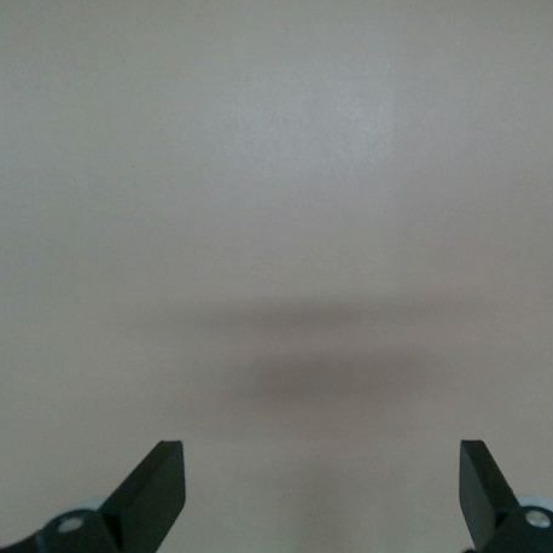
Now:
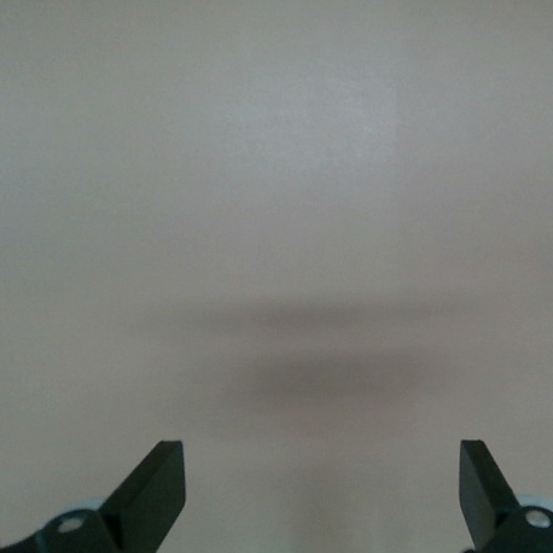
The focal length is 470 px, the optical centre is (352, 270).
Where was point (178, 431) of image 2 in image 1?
[177, 431]
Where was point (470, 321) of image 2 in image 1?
[469, 321]
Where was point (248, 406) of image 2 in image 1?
[247, 406]
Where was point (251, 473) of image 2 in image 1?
[251, 474]
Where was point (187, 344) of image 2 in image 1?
[186, 345]
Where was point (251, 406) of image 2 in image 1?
[250, 406]
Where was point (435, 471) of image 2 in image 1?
[434, 471]
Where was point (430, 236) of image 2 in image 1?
[428, 235]
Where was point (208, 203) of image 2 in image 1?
[206, 203]
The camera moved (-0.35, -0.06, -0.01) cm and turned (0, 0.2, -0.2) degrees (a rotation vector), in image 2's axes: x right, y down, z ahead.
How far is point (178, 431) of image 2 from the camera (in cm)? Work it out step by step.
Same point in image 1: (177, 431)
Lens distortion: small
Without the rotation = (177, 431) rotated by (0, -0.2, 0.2) degrees = (175, 431)
Shift in x = 175 - 178 = -3 px, too small to triangulate
Depth ≈ 61.6 cm
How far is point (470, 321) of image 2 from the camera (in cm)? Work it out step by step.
Same point in image 1: (469, 321)
Lens distortion: small
Without the rotation = (469, 321) rotated by (0, -0.2, 0.2) degrees = (467, 321)
Shift in x = 467 - 470 = -3 px, too small to triangulate
Depth ≈ 61.0 cm
